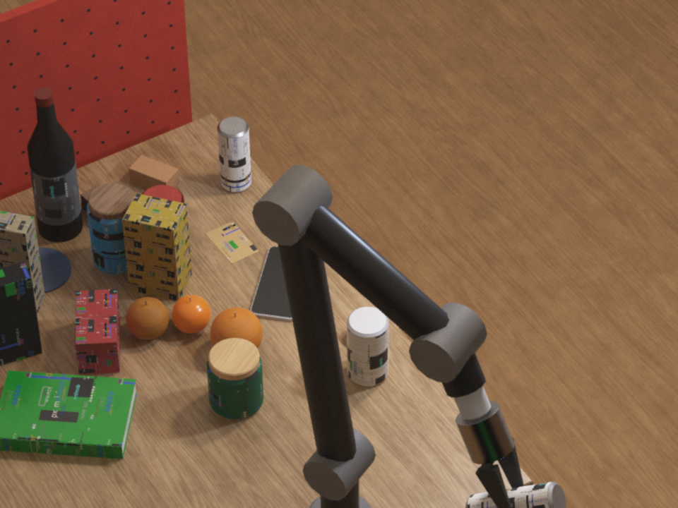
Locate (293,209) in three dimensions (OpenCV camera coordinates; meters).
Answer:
(-0.060, -0.059, 3.248)

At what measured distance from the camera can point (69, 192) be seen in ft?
13.445

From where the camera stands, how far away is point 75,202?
13.531 ft

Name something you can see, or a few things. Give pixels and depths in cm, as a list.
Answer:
- jar (235, 378): 381.3 cm

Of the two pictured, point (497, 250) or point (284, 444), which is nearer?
point (284, 444)

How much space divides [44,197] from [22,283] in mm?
271

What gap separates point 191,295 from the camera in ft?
13.124

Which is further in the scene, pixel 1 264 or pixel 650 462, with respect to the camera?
pixel 650 462

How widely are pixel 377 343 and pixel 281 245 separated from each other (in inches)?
22.65

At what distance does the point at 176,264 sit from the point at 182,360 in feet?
0.521

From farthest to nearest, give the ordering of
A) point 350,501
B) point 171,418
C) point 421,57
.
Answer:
point 421,57, point 171,418, point 350,501

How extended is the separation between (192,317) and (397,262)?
58.63 inches

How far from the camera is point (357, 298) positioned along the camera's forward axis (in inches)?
160.07

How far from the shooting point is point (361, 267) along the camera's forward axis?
3.293m

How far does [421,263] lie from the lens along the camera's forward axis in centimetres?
541.1

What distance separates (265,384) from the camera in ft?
12.907

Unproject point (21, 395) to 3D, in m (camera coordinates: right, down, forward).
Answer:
(-0.498, 0.222, 3.883)

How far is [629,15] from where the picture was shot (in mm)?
6000
